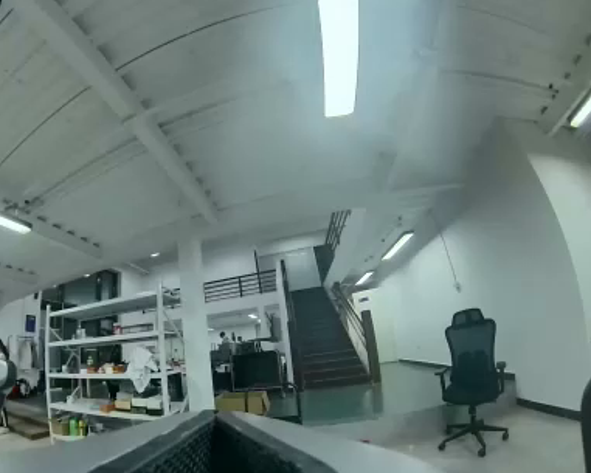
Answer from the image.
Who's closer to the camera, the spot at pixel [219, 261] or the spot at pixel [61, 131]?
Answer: spot at pixel [61, 131]
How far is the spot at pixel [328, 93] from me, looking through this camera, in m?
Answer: 1.40
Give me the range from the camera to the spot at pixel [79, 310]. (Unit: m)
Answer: 1.92
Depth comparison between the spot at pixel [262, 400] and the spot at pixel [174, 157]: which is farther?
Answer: spot at pixel [262, 400]
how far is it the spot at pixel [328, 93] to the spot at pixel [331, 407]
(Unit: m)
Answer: 3.20
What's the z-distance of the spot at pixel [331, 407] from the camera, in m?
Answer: 2.59
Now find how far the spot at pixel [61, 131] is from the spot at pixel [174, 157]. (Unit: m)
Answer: 0.96
